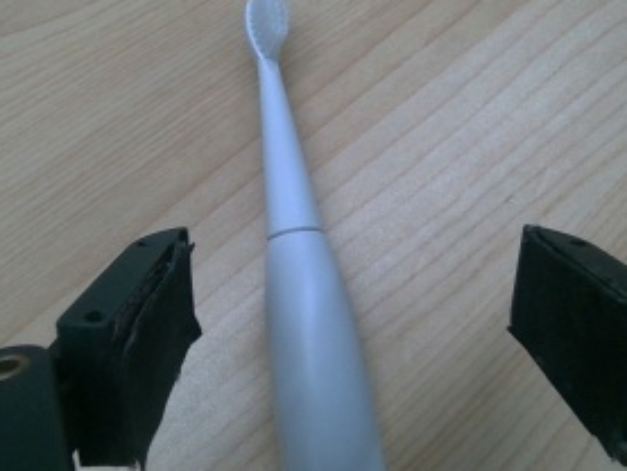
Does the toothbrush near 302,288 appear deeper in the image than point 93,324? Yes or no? Yes.
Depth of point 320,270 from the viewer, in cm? 12.6 cm.
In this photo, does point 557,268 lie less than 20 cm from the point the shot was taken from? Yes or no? Yes.
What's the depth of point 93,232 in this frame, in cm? 15.5 cm.
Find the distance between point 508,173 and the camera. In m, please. 0.148 m.
